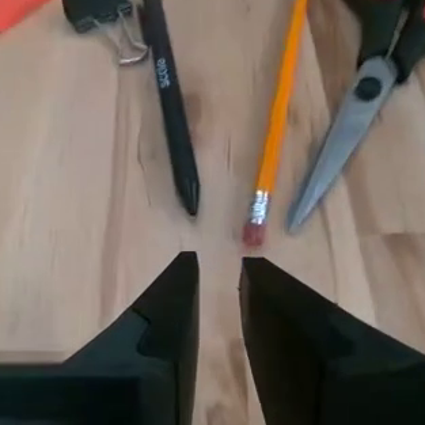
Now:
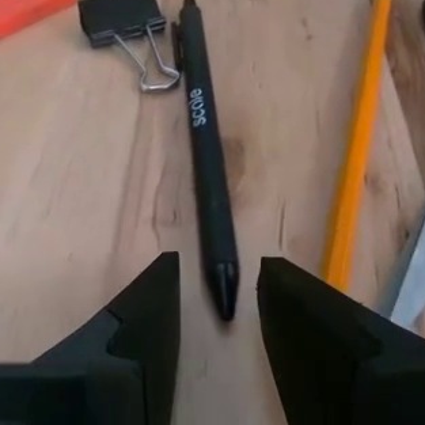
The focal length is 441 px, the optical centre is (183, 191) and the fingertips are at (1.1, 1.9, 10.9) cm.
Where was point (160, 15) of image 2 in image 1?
[127, 0]
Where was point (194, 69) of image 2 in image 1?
[158, 43]
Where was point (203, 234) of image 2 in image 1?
[173, 162]
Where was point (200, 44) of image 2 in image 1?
[161, 21]
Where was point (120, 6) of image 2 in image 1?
out of view
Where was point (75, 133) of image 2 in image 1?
[73, 102]
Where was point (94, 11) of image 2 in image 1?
[75, 2]
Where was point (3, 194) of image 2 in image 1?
[27, 153]
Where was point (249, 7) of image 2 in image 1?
out of view
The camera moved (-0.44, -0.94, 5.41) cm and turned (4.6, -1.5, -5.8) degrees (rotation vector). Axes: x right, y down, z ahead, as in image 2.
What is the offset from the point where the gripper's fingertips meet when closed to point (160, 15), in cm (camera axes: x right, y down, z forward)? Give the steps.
Same point in image 1: (127, 0)
Lens distortion: small
Corrected for the turn = (127, 0) rotated by (-4.6, 1.5, 5.8) degrees = (157, 37)
Shift in y = 37 - 15 = 22 px
Pixels from centre = 37 - 191 = -154 px
Depth = (focal length * move down - pixels from centre * move ahead) / shift = (441 * (-0.94) - (-154) * 5.41) / 22 = (-414.54 - (-833.14)) / 22 = 418.6 / 22 = 19.0 cm
Right of the camera = (x - centre x) * depth / focal length = (160 - 183) * 19.0 / 441 = -1.0 cm
Down from the camera = (y - centre y) * depth / focal length = (15 - 191) * 19.0 / 441 = -7.6 cm
From the fingertips = (right, down, depth) - fingertips = (-1.0, -7.6, 19.0) - (1.1, 1.9, 10.9) = (-2.1, -9.5, 8.1) cm
Between the fingers? no
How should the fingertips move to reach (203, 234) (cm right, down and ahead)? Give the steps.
Same point in image 1: (173, 162)
Lens distortion: small
Corrected for the turn = (173, 162) rotated by (-4.6, 1.5, 5.8) degrees = (186, 197)
Shift in y = 197 - 234 = -37 px
Pixels from centre = 197 - 191 = 6 px
Depth = (focal length * move down - pixels from centre * move ahead) / shift = (441 * (-0.94) - 6 * 5.41) / (-37) = (-414.54 - 32.46) / (-37) = -447 / (-37) = 12.1 cm
Right of the camera = (x - centre x) * depth / focal length = (203 - 183) * 12.1 / 441 = 0.5 cm
Down from the camera = (y - centre y) * depth / focal length = (234 - 191) * 12.1 / 441 = 1.2 cm
From the fingertips = (right, down, depth) - fingertips = (0.5, 1.2, 12.1) - (1.1, 1.9, 10.9) = (-0.6, -0.7, 1.2) cm
Between the fingers? maybe
